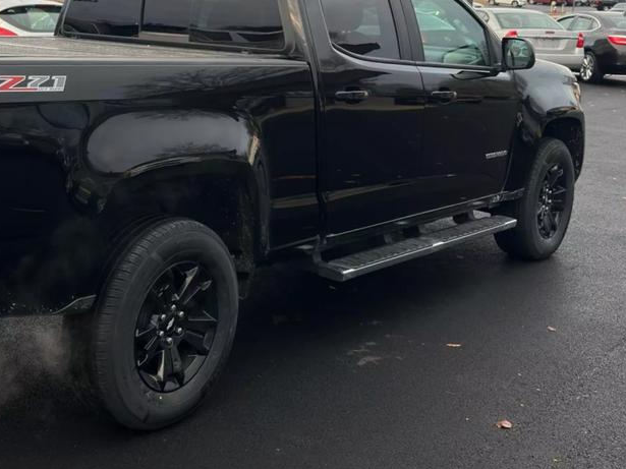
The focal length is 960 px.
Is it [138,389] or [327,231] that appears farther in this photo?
[327,231]

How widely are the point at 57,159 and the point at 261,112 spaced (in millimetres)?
1175

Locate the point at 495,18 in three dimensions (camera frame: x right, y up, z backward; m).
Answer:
(3.75, 4.50, -20.47)

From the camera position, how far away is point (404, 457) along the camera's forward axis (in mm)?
4017

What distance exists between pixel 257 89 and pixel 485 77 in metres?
2.14

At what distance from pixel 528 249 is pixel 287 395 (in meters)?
2.92

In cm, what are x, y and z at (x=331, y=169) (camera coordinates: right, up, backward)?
(8, 32, -473)

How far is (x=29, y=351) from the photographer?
470 cm

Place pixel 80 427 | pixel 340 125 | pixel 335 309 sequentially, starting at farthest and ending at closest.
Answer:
1. pixel 335 309
2. pixel 340 125
3. pixel 80 427

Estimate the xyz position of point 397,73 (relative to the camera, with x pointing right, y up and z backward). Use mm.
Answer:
(440, 846, -5131)

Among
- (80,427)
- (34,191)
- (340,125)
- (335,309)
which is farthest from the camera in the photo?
(335,309)

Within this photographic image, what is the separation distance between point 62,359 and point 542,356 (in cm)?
242

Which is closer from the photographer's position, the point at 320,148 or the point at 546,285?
the point at 320,148

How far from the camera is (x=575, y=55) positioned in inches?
812

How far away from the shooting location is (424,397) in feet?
15.1

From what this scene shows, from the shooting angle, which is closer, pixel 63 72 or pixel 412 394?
pixel 63 72

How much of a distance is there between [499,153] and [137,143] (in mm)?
3143

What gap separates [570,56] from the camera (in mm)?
20491

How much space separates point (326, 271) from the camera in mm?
4833

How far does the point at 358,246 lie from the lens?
16.9ft

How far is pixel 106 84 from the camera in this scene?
137 inches

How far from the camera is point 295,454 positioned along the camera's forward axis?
3.95 meters

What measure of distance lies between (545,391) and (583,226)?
3805mm
